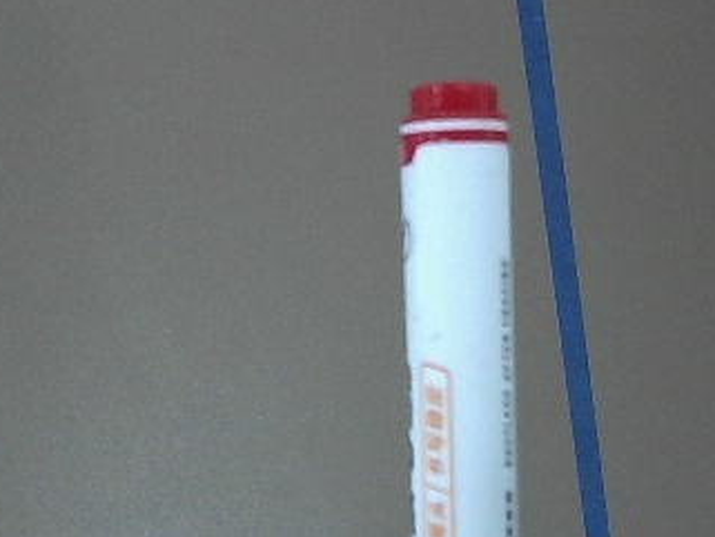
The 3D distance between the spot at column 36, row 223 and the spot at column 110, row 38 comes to 9.0 cm.
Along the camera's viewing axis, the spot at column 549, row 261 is 41.4 cm out.
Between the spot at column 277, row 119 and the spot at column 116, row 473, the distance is 18.2 cm.
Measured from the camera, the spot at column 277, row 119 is 42.5 cm away.
